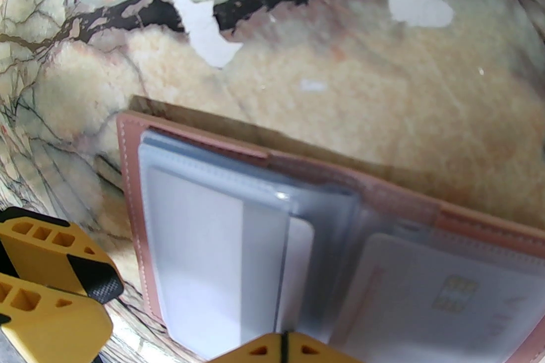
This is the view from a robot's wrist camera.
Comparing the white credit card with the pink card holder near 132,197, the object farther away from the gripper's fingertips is the pink card holder.
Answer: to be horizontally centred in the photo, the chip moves left.
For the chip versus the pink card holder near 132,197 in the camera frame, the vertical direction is down.
